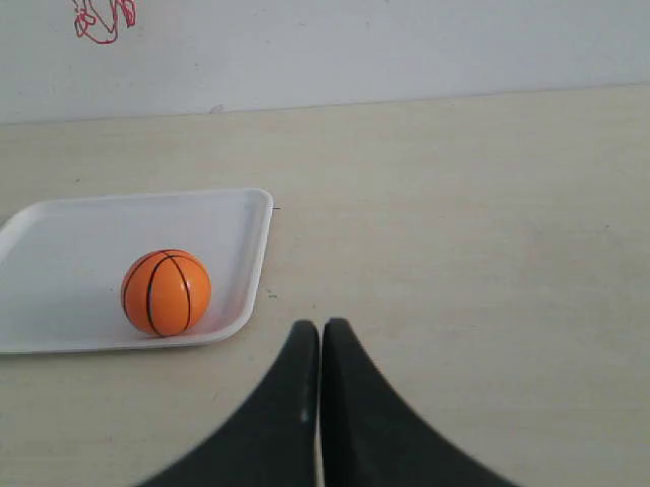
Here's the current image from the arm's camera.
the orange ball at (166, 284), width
Something like 2.3 inches.

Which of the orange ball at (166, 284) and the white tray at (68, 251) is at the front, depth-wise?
Going with the orange ball.

